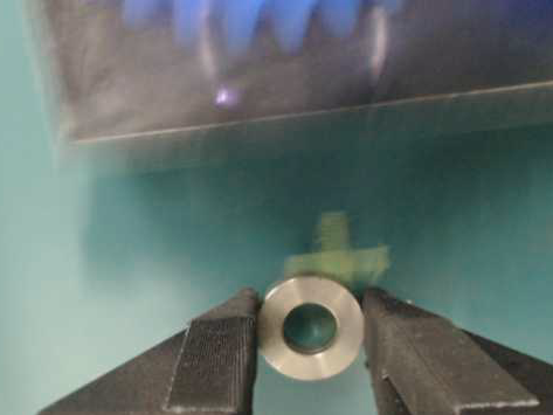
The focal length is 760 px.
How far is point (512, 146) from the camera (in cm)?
16.4
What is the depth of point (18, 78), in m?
0.163
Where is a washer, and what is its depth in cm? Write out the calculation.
Pixel: (297, 291)
Edge pixels: (310, 276), (310, 380)
Size in the image = 380 − 276 = 104 px
Physical size ≈ 2.4 cm
Distance from the camera = focal length × physical size ÷ size in the image = 760 × 2.4 ÷ 104 = 17.5 cm
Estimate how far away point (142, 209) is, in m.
0.172
